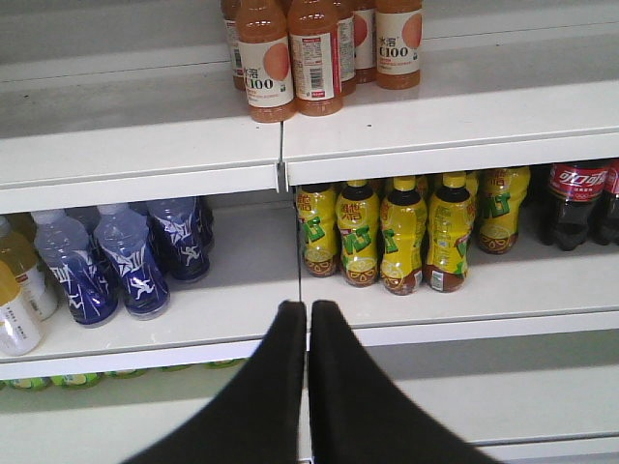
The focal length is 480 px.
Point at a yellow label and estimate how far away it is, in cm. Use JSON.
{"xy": [450, 222], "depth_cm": 67.9}
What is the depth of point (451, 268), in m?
0.73
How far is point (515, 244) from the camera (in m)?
0.84
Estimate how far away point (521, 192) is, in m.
0.75
